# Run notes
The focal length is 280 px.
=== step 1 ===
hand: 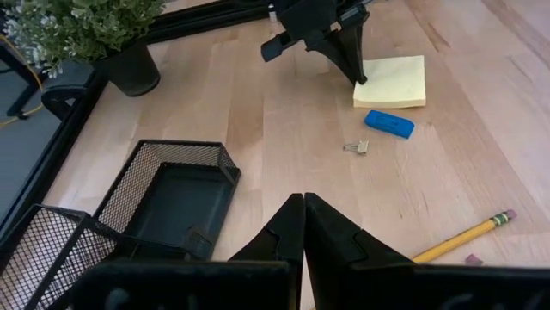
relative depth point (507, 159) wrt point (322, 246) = 18 centimeters.
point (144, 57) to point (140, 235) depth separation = 13 centimeters.
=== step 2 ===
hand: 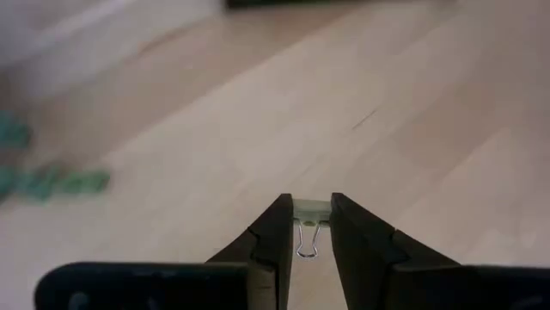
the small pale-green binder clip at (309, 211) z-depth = 10 centimeters.
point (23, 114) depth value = 16 centimeters.
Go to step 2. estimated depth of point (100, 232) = 15 centimeters.
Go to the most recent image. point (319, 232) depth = 17 centimeters.
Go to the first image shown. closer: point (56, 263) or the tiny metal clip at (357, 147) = Point (56, 263).
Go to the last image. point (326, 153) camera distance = 18 centimeters.
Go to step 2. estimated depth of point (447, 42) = 22 centimeters.
